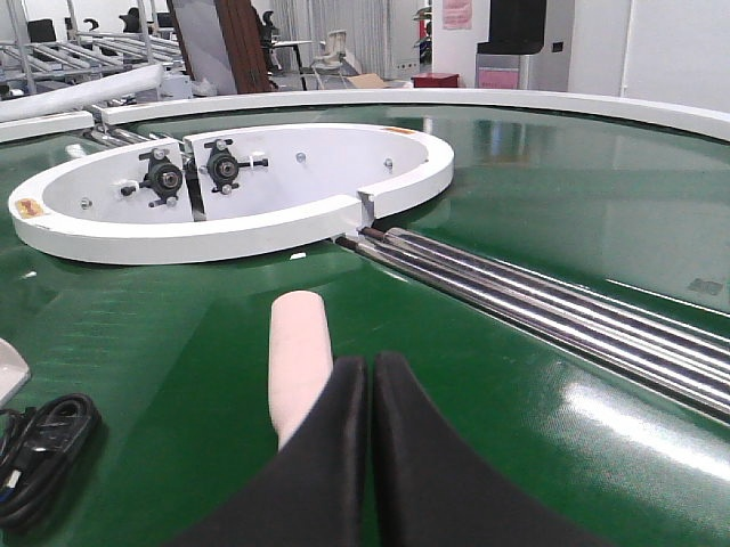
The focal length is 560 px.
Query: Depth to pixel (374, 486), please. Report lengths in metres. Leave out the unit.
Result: 0.110
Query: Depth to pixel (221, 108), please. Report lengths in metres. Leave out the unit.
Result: 1.611
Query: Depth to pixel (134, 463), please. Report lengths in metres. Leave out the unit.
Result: 0.345
